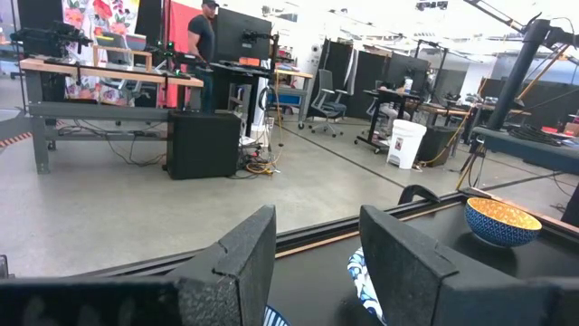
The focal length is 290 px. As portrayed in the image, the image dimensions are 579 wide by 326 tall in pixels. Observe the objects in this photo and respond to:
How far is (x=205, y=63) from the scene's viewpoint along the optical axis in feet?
9.257

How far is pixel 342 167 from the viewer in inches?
146.62

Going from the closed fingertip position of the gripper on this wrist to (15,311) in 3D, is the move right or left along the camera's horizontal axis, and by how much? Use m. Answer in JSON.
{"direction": "left", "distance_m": 0.043}

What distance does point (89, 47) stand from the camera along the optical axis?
227.6 cm

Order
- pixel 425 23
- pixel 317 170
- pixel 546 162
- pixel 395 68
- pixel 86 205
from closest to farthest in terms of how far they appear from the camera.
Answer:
pixel 546 162, pixel 86 205, pixel 317 170, pixel 395 68, pixel 425 23

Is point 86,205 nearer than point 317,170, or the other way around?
point 86,205

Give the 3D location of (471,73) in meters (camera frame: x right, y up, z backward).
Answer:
(3.183, 1.630, -5.142)

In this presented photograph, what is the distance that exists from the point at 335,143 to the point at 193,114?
284.7 centimetres

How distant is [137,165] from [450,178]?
3.787 metres

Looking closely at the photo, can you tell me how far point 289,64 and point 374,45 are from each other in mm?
1797

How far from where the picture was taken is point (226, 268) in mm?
61

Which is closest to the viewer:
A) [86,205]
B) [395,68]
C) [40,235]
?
[40,235]

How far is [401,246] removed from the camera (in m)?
0.073

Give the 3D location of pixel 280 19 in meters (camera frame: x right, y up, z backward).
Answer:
(-0.204, 2.655, -5.294)

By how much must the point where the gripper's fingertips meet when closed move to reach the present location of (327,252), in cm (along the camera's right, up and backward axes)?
(4.3, -10.9, -32.6)

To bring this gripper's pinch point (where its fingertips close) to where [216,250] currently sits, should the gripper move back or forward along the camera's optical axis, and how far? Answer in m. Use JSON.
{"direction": "back", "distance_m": 0.041}

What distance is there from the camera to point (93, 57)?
214.8 centimetres

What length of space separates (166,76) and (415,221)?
91.21 inches

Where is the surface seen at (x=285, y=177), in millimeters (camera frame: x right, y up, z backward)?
(-70, -126, -3070)

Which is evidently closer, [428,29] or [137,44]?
[137,44]

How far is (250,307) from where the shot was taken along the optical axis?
6.6 centimetres

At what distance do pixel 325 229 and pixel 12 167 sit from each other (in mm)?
2951

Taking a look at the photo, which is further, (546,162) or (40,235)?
(40,235)

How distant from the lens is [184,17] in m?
3.422

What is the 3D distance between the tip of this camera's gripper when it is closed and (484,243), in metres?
0.565

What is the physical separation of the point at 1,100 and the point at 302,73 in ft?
13.404

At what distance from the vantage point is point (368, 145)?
5.084 metres
